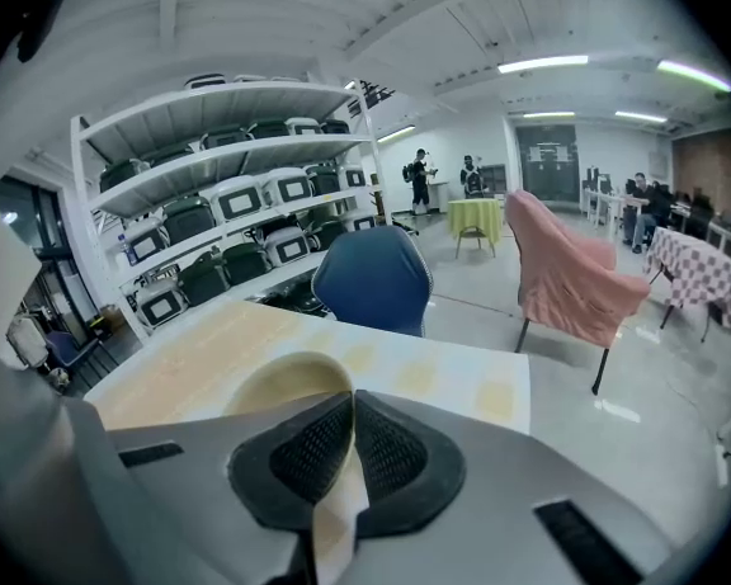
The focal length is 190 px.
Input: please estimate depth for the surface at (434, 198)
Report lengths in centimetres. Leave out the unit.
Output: 448
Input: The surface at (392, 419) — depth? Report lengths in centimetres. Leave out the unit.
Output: 7
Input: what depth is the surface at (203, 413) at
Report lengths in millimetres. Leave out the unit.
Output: 164
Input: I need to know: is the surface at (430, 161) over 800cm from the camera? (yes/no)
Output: No
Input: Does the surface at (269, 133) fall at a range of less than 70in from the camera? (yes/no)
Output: Yes
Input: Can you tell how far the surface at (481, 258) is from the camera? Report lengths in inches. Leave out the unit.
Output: 91
